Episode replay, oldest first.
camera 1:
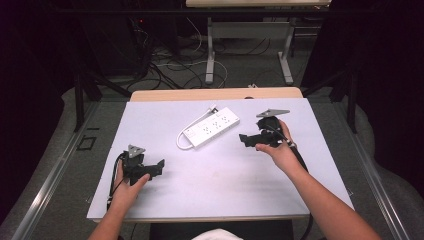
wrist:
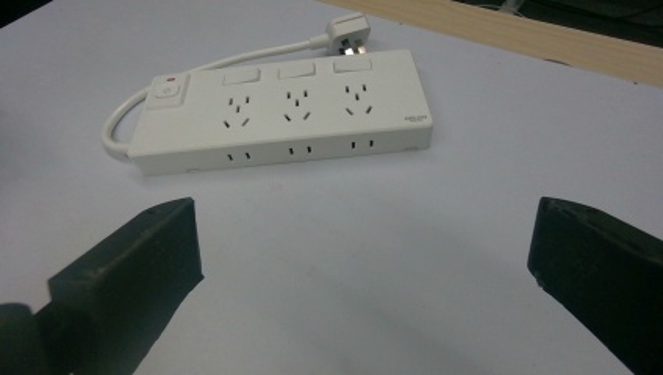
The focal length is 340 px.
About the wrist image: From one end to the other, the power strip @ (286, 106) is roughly 25.4cm.
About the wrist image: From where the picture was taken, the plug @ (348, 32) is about 28.3cm away.
